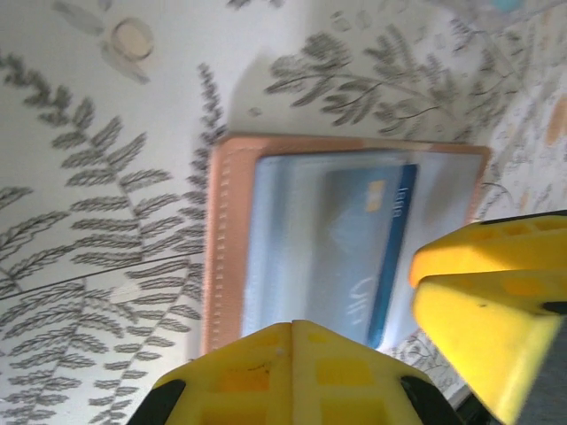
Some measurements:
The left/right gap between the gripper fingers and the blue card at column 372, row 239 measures 3 centimeters to the right.
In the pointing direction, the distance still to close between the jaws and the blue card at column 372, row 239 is 5 centimeters.
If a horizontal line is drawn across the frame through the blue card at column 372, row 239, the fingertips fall below it.
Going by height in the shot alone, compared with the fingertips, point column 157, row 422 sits lower.
